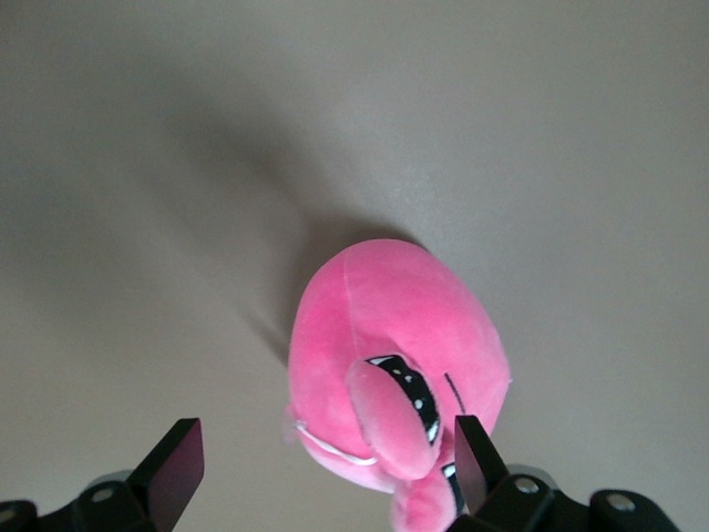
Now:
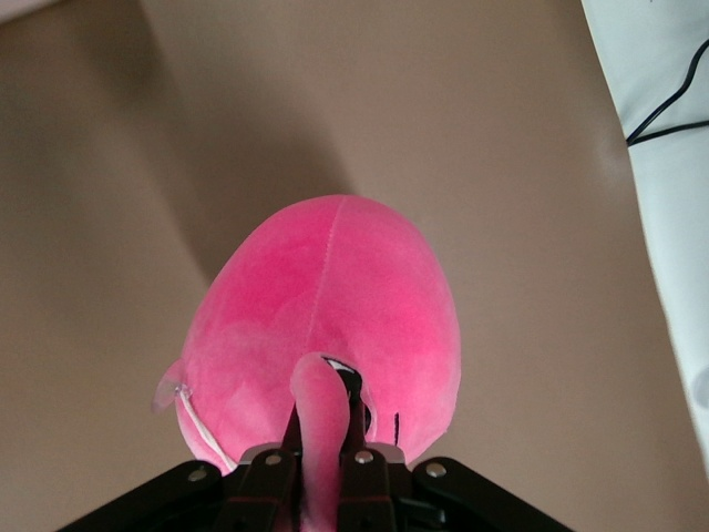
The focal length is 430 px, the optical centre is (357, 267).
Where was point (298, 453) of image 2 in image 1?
on the gripper
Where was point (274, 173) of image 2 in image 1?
[175, 44]
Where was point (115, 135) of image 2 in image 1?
out of view
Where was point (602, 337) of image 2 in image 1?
[674, 166]
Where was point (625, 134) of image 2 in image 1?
out of view
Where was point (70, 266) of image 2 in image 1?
out of view
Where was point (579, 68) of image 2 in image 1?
out of view
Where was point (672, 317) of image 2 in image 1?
out of view
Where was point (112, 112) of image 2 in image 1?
out of view
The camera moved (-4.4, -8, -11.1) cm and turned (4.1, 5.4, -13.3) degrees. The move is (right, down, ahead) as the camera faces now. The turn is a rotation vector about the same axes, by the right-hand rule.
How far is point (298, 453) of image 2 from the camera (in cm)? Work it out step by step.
In image 1: it moves with the camera, so can't triangulate
Estimated depth ≈ 12.6 cm
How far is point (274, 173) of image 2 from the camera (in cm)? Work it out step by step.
In image 1: (175, 44)
Lens distortion: small
With the camera's turn undone = (175, 44) rotated by (-4.1, -5.4, 13.3) degrees = (187, 34)
Shift in y = 34 - 173 = -139 px
Pixels from centre = 34 - 267 = -233 px
Depth = (focal length × move down - pixels from centre × move ahead) / shift = (430 × (-8) - (-233) × (-11.1)) / (-139) = (-3440 - 2586.3) / (-139) = -6026.3 / (-139) = 43.4 cm
